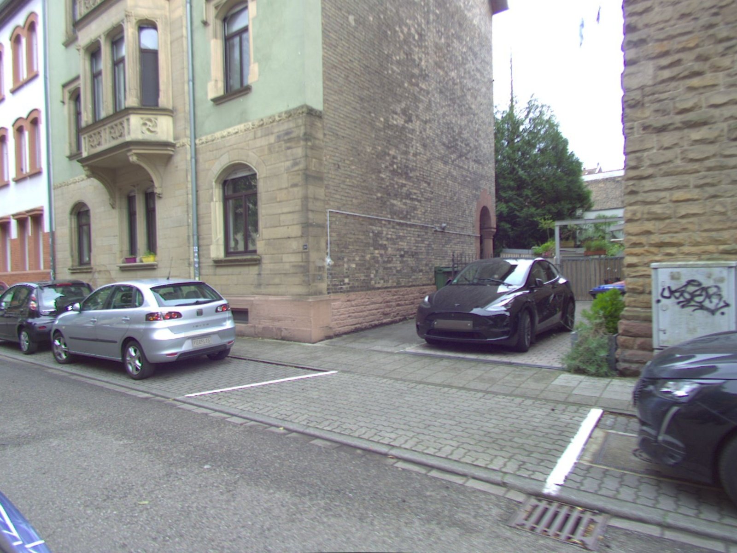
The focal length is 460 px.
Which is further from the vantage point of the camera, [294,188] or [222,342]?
[294,188]

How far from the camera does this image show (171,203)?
37.2 ft

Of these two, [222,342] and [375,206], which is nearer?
[222,342]

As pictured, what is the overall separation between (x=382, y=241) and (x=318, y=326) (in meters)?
3.02

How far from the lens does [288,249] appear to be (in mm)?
9359

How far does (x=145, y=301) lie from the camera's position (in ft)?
22.0

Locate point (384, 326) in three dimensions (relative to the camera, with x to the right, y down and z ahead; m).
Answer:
(0.39, 1.16, 11.04)

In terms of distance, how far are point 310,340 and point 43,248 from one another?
525 inches

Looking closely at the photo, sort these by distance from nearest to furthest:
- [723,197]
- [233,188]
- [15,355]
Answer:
1. [723,197]
2. [15,355]
3. [233,188]

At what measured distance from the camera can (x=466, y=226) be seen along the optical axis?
54.5ft

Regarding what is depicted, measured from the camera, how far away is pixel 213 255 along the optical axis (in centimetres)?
1079

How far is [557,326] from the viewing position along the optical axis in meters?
9.95

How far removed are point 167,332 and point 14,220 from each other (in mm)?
16126

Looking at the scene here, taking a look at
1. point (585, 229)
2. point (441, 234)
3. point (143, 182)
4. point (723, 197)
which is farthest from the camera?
point (585, 229)

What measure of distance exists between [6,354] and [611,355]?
36.5 ft

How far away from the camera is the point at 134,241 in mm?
13260

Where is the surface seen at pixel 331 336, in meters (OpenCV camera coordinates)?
(-0.76, 1.19, 9.40)

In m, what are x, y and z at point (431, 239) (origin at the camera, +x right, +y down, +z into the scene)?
(1.82, -1.03, 13.31)

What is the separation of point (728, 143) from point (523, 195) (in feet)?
75.3

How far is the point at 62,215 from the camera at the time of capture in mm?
15525

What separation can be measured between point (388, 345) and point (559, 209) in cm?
1930

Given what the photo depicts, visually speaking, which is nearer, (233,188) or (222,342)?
(222,342)

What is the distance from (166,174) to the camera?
37.8ft
